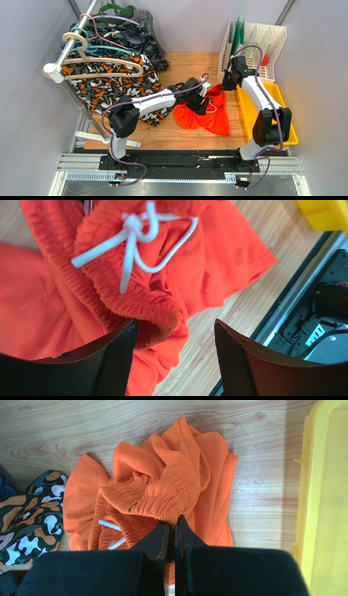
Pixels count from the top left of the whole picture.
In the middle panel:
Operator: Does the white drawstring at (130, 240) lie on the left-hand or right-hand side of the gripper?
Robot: Left
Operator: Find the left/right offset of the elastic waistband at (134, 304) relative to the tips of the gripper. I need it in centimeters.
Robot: 3.4 centimeters to the left
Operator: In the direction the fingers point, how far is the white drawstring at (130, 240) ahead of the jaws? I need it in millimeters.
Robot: 26 millimeters
